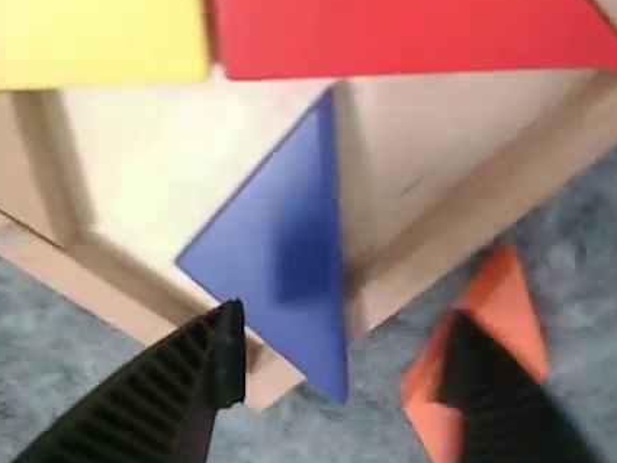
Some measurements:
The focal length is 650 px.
> Who's closer to the camera, the spot at (163, 453) or the tray at (25, 235)? Format: JSON
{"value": "spot at (163, 453)"}
> Give me the direct distance from the tray at (25, 235) to the spot at (163, 169). I need it in centimeters. A rough figure will do. Format: JSON
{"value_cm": 3}
> Which is further off, the spot at (379, 257) or the spot at (491, 31)? Format: JSON
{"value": "spot at (379, 257)"}
> Which sits further from the lens, the spot at (262, 428) or the spot at (238, 113)? Format: JSON
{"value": "spot at (262, 428)"}
> How far into the scene is the spot at (163, 169), counting from the camera (centimeters)? A rough figure will do. Format: JSON
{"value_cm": 13}
> distance from camera to the spot at (0, 142) (centimeters)? A rough figure will do. Format: JSON
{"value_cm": 12}
